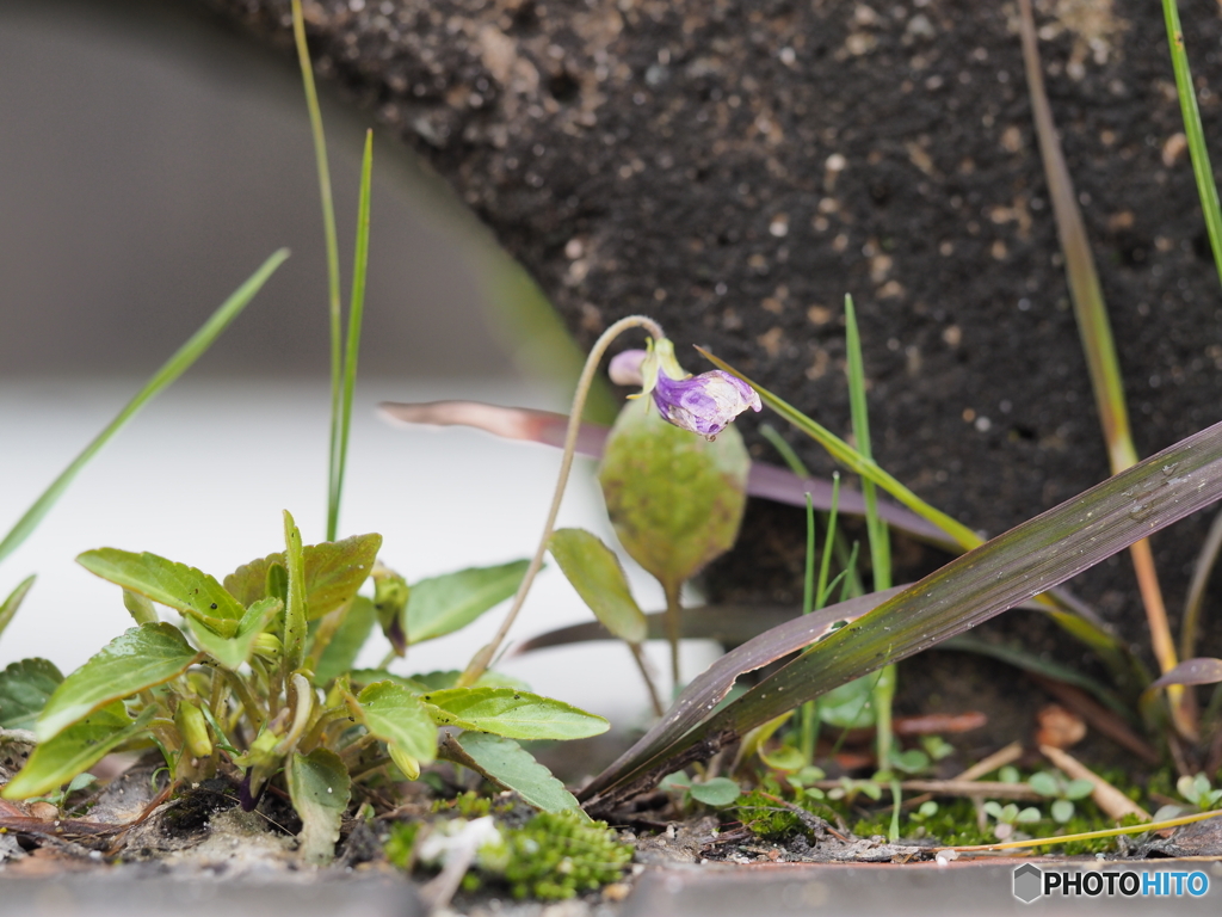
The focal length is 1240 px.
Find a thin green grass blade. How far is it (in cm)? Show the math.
Location: (877, 546)
Endpoints: (849, 296), (896, 838)
Size in pixels = √((896 - 849)² + (838 - 296)²) = 544 px
Physical size ≈ 6.6 cm
Depth = focal length × physical size / size in pixels = 1240 × 6.6 / 544 = 15.0 cm
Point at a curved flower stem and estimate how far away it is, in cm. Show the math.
Location: (560, 488)
Endpoints: (468, 685), (629, 315)
Size in pixels = √((629 - 468)² + (685 - 315)²) = 404 px
Physical size ≈ 4.3 cm
Depth = focal length × physical size / size in pixels = 1240 × 4.3 / 404 = 13.2 cm
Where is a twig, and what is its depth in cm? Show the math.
Location: (955, 787)
Endpoints: (813, 782), (1042, 798)
Size in pixels = √((1042 - 813)² + (798 - 782)²) = 230 px
Physical size ≈ 2.8 cm
Depth = focal length × physical size / size in pixels = 1240 × 2.8 / 230 = 15.1 cm
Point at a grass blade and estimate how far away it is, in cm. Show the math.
Location: (946, 523)
Endpoints: (697, 348), (1136, 666)
Size in pixels = √((1136 - 697)² + (666 - 348)²) = 542 px
Physical size ≈ 6.5 cm
Depth = focal length × physical size / size in pixels = 1240 × 6.5 / 542 = 14.9 cm
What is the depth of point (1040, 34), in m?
0.166
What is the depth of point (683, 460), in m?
0.148
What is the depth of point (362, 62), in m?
0.168
